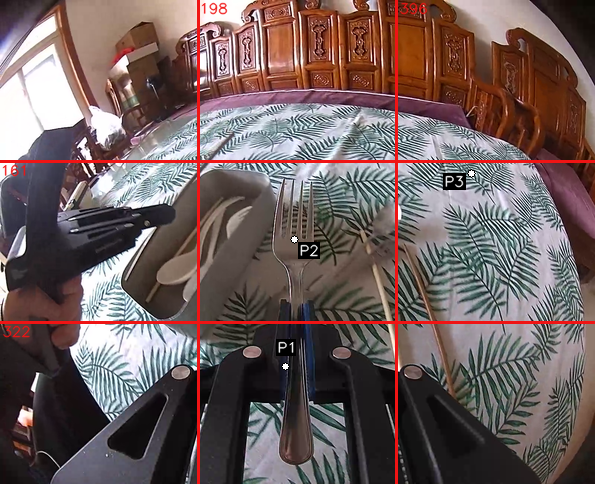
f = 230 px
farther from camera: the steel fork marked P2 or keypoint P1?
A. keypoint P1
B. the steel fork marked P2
B

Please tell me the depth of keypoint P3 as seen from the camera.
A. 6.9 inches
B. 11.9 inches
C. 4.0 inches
B

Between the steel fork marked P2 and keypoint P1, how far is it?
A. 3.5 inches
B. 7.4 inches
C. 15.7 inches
A

